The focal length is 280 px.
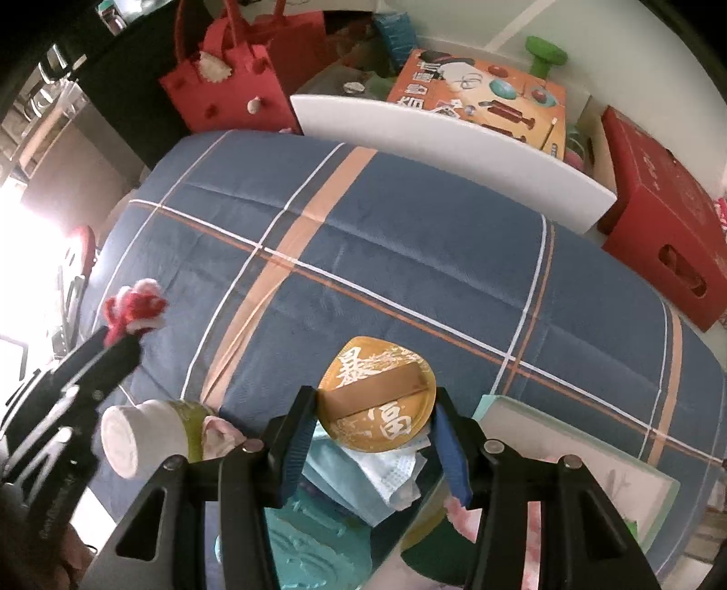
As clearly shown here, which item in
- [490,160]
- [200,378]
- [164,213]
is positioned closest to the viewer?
[200,378]

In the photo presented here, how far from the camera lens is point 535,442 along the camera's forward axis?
175mm

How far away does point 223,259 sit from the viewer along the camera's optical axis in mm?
246

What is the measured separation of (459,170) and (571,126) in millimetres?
281

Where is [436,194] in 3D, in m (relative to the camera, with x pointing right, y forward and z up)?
(0.066, 0.247, 0.121)

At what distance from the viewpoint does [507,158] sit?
0.233 meters

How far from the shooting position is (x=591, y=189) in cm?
20.1

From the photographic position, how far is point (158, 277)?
24.8cm

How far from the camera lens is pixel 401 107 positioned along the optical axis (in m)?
0.238

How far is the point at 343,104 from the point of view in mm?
259

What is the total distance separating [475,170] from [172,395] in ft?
1.312

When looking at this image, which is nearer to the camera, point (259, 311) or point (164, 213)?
point (259, 311)

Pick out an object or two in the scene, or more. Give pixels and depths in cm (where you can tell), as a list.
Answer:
- flat pale green-edged box [582, 454]
- bed [409, 254]: 22.9 cm
- crumpled pale blue face mask [386, 472]: 12.0 cm
- green band [193, 427]

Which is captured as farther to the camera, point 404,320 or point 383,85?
point 383,85

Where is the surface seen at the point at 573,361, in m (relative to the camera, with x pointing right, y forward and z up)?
(0.176, 0.191, -0.036)

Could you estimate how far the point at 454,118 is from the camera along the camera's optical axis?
22.7cm

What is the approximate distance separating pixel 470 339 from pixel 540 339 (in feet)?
0.212

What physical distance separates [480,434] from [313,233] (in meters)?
0.216
